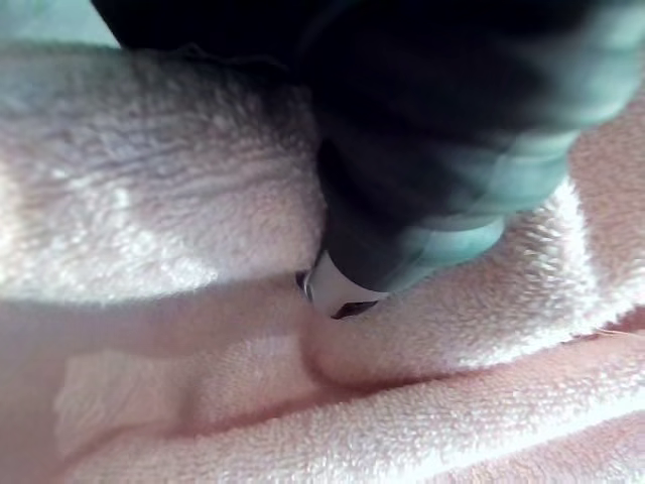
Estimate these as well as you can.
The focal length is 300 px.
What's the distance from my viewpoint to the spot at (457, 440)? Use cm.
8.0 cm
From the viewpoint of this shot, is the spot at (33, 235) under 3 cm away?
no
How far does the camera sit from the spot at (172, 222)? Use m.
0.079 m
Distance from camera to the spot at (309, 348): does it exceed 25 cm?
no
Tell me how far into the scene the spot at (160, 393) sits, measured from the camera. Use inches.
4.7 in
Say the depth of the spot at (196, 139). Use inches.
2.8 in
